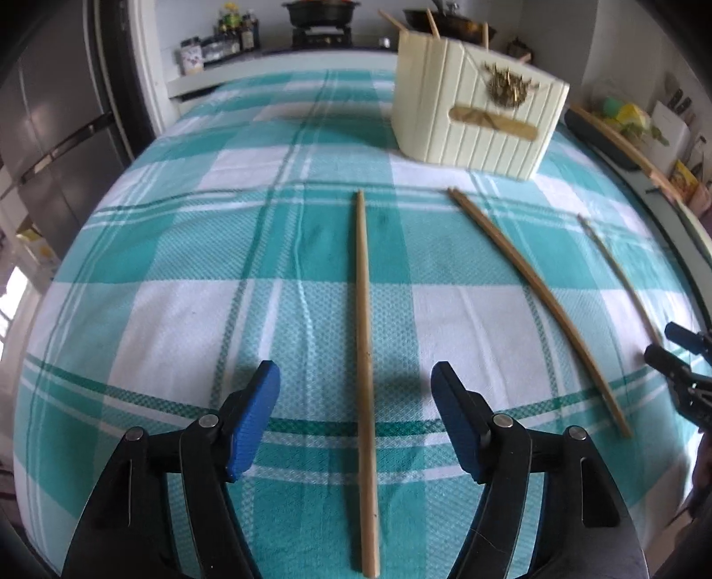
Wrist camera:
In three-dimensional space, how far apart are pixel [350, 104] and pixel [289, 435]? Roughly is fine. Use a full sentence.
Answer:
Measured point to point, pixel [350, 104] and pixel [289, 435] are 414 millimeters apart.
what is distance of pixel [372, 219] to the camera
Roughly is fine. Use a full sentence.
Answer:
Seen from the camera, pixel [372, 219] lies at a depth of 185 millimeters.
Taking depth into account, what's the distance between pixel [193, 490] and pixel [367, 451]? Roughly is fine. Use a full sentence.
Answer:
The Euclidean distance from pixel [193, 490] to pixel [367, 451] measures 76 millimeters.
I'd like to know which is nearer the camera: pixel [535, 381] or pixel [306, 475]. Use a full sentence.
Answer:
When pixel [535, 381] and pixel [306, 475] are compared by distance to the camera, the closer is pixel [306, 475].
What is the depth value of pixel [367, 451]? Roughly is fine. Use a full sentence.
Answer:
Seen from the camera, pixel [367, 451] lies at a depth of 103 millimeters.
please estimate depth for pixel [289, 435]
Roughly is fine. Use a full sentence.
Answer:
Looking through the camera, pixel [289, 435] is about 106 millimeters away.
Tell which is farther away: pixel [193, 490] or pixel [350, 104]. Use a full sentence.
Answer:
Given pixel [193, 490] and pixel [350, 104], the farther one from the lens is pixel [350, 104].
